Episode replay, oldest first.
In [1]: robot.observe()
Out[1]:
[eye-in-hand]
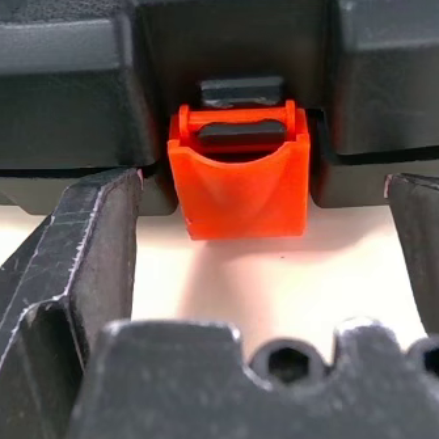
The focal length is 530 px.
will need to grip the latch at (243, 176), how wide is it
0.027 m.
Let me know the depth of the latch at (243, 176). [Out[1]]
0.102 m.
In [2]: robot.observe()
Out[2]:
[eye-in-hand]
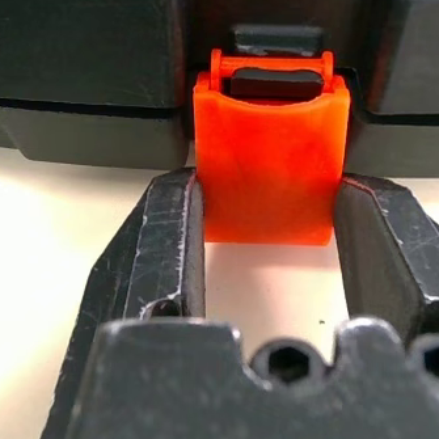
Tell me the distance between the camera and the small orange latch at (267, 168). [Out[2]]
0.098 m.
